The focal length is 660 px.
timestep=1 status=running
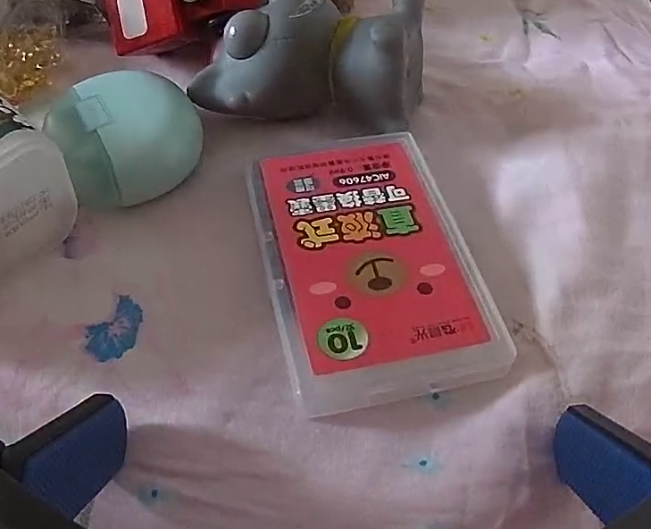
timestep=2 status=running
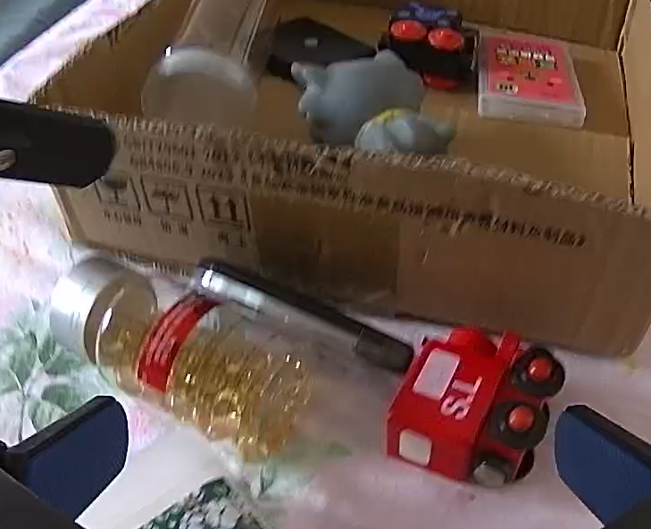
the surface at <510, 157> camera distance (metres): 0.30
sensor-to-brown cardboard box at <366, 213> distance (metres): 0.22
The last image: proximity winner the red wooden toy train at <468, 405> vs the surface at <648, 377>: red wooden toy train at <468, 405>
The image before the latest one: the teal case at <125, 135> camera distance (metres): 0.19
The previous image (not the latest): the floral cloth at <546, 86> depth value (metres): 0.24
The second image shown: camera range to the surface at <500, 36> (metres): 0.37
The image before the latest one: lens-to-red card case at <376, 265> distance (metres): 0.17
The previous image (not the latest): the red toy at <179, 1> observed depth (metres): 0.22
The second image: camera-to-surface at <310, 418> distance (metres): 0.23
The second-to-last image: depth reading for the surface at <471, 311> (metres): 0.16
